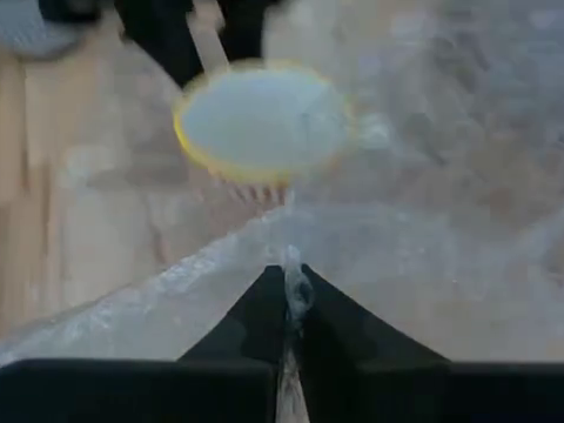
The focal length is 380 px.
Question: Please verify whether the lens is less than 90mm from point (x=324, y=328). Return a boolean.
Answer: True

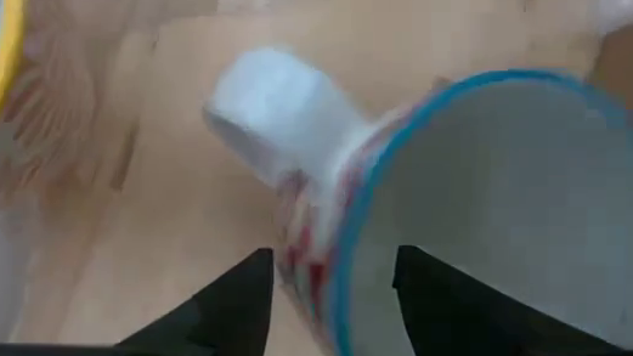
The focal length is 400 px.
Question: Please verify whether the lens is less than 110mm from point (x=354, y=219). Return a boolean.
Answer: True

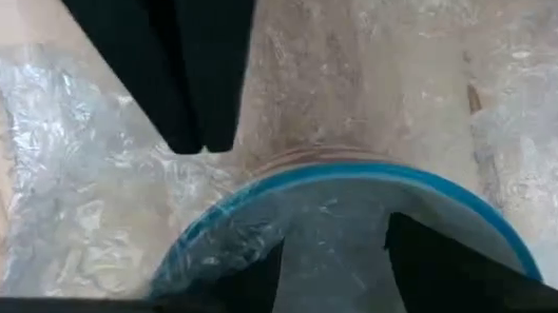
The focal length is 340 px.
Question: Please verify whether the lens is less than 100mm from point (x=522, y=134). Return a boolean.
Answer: False

